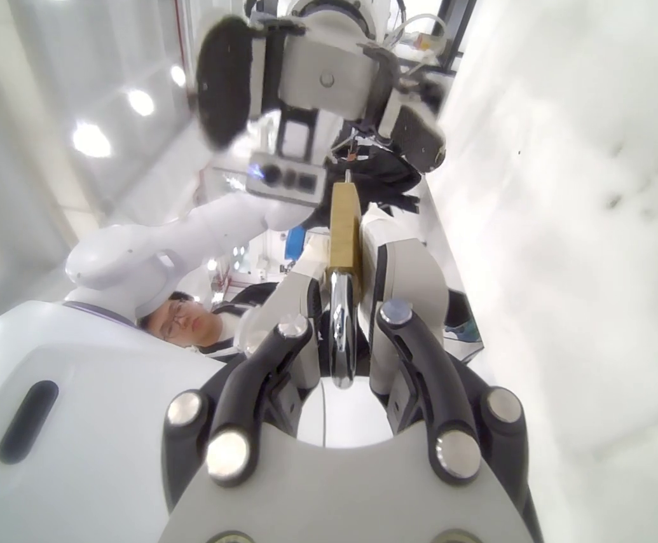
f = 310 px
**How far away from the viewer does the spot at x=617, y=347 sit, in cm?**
It's about 15.7 centimetres away.

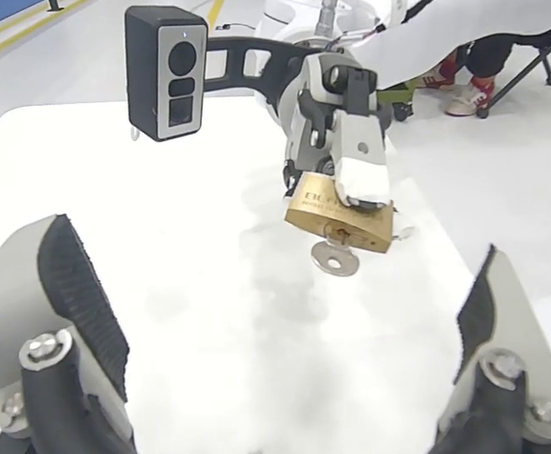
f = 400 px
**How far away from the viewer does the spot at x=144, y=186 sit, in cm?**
It's about 47.8 centimetres away.

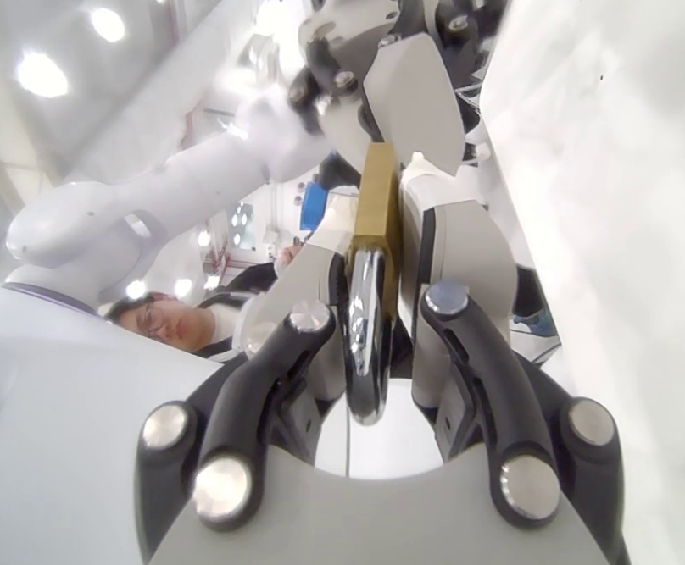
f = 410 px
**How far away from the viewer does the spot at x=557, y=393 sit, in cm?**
It's about 7.6 centimetres away.

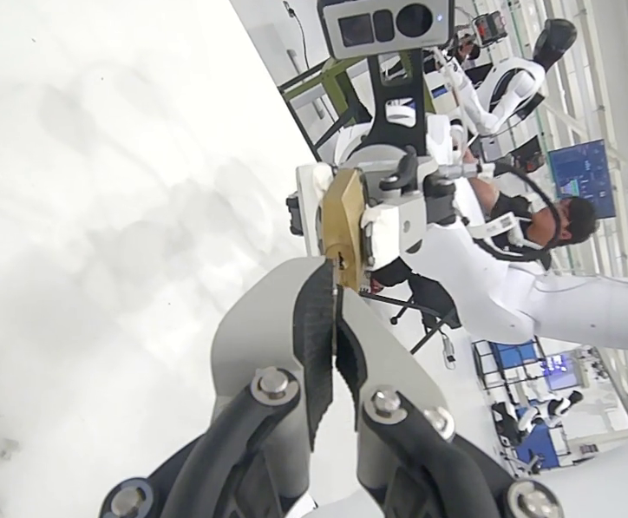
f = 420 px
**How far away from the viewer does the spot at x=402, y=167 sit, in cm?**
It's about 20.9 centimetres away.

